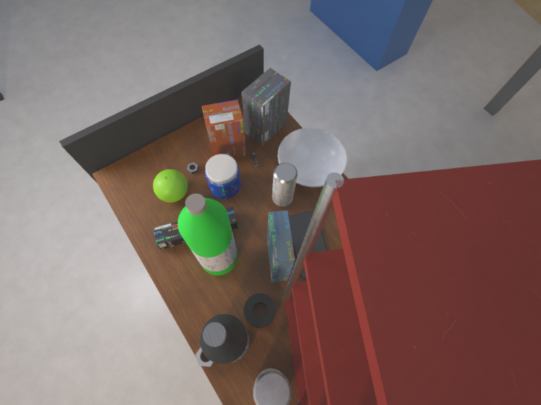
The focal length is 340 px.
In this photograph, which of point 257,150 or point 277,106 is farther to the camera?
point 257,150

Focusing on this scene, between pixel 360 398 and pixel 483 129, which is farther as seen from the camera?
pixel 483 129

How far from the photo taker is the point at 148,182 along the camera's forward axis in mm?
869

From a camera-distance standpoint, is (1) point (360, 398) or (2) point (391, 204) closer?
(2) point (391, 204)

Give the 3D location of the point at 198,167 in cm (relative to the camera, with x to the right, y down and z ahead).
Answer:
(-19.1, -9.2, 88.8)

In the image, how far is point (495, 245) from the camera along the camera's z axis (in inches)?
8.52

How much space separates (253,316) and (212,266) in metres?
0.14

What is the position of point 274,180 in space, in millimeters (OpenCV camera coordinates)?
(10, -49, 749)

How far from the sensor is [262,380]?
580 millimetres

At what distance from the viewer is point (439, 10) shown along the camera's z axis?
2.29 meters

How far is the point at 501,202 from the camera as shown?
0.753ft

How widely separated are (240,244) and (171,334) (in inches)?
32.19

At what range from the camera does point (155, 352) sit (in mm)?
1368

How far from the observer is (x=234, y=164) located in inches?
30.94

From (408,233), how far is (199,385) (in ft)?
4.46

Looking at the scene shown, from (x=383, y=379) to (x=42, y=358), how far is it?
1612mm

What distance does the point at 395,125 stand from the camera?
1.87 metres
